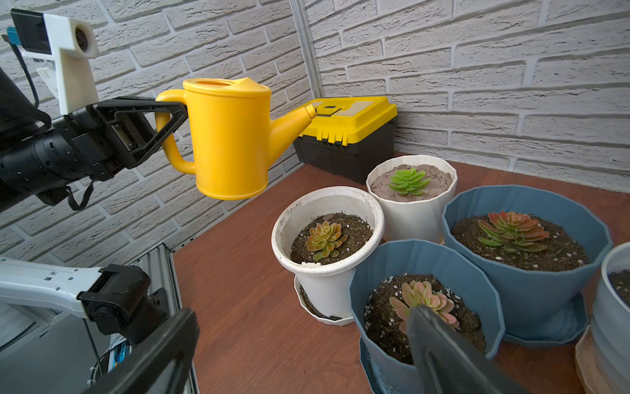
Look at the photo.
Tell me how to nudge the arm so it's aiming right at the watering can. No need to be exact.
You'd go 83 millimetres left and 24 millimetres up.

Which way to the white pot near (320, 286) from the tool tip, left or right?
For the white pot, it's right.

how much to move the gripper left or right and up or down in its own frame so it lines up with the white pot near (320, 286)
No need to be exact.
It's 20 millimetres right and 153 millimetres down in the gripper's frame.

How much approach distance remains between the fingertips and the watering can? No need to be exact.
Close to 170 millimetres.

